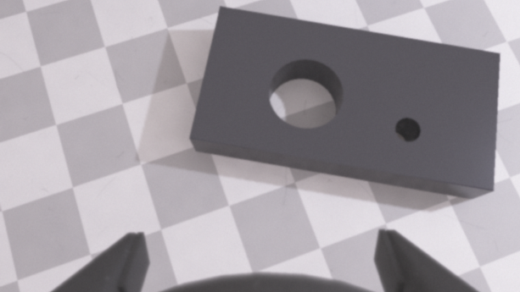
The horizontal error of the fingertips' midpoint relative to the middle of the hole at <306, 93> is 10 cm.
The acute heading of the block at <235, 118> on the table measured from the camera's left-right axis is 10°.
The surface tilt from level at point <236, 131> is 0°.
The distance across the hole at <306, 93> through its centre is 4 cm.
